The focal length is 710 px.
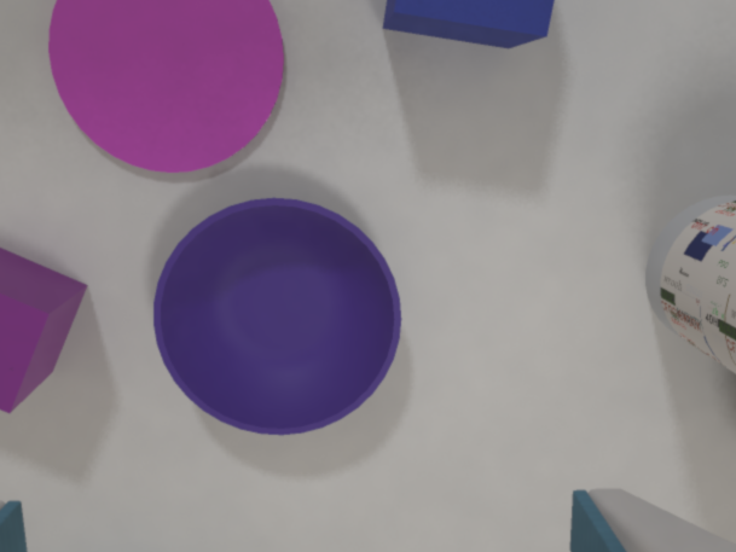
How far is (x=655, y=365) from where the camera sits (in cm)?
33.3

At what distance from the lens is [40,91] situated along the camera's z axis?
289 millimetres

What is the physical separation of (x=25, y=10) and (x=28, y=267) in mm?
104

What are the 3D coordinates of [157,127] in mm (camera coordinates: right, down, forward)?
(-87, -61, 291)

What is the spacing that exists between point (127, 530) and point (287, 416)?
107 millimetres

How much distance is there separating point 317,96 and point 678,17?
0.152 m

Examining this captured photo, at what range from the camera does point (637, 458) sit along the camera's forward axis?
0.343m

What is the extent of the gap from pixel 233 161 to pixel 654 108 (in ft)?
0.590

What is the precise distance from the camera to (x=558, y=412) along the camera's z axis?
1.101 feet

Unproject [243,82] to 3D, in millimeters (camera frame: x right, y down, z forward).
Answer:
(-51, -79, 289)

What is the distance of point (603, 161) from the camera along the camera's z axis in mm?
309

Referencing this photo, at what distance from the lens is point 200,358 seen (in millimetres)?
303

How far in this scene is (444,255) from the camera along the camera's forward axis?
31.5 centimetres

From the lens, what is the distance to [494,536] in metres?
0.349
